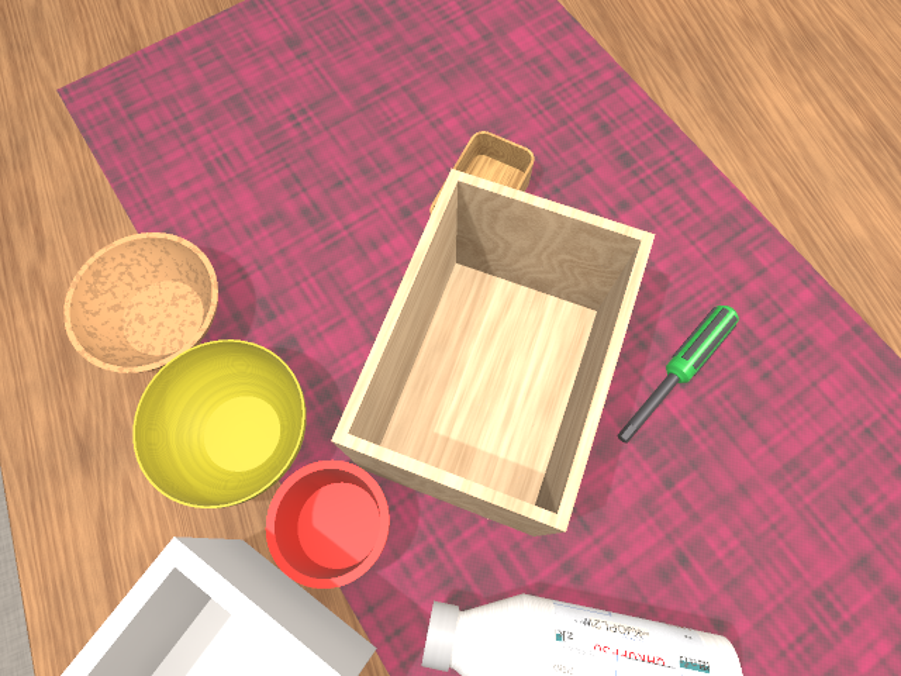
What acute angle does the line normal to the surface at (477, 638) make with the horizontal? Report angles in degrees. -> 60
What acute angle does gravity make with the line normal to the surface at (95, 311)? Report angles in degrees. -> 60
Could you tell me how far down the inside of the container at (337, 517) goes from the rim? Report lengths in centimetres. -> 3.5
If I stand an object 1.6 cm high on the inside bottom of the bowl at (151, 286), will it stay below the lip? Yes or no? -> yes
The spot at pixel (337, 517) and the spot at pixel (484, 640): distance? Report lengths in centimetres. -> 10.8
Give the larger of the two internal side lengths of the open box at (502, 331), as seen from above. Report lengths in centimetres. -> 13.7
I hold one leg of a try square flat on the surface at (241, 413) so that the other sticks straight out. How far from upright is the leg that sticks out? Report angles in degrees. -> 0
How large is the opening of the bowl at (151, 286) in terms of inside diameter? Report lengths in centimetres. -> 8.2
